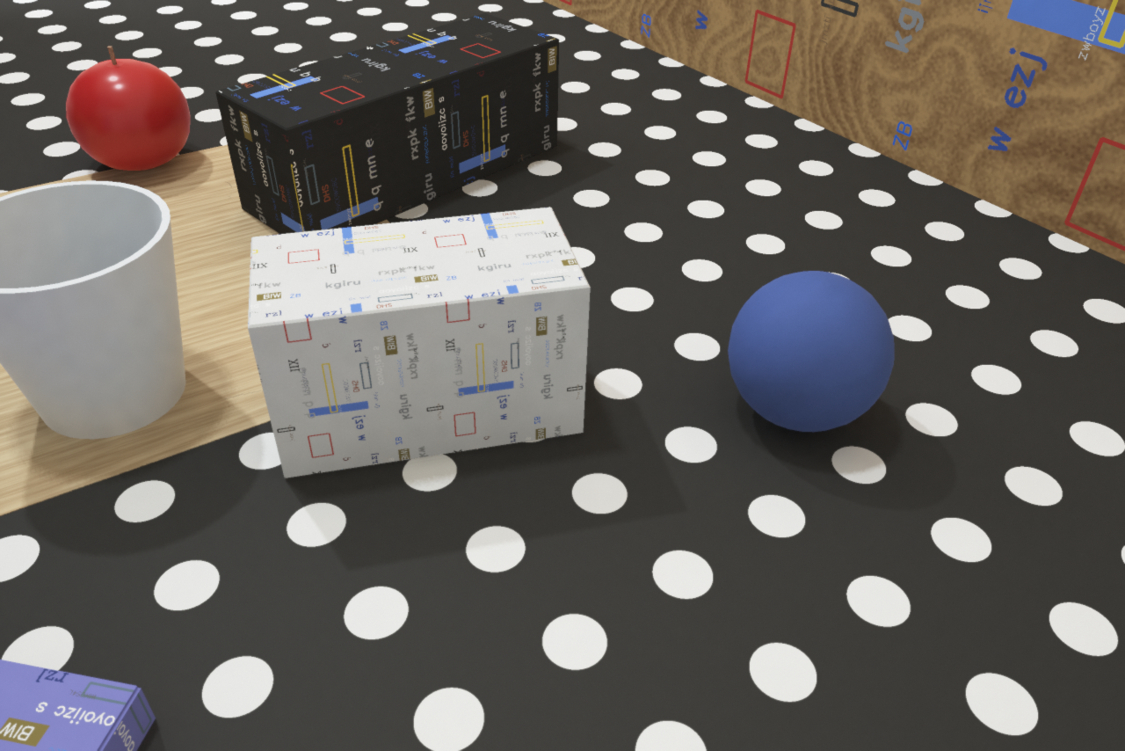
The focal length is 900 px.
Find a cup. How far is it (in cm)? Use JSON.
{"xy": [95, 324], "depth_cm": 33.3}
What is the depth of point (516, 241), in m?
0.358
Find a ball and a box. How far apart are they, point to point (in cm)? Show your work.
Ball: at (811, 351), depth: about 34.3 cm
Box: at (418, 338), depth: about 33.1 cm
Offset in the image plane: about 14.8 cm
Depth offset = 34.3 - 33.1 = 1.2 cm
Total distance = sqrt(offset in the image plane^2 + depth offset^2) = sqrt(14.8^2 + 1.2^2) = 14.8 cm
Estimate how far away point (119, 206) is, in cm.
37.9
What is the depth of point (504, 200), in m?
0.541
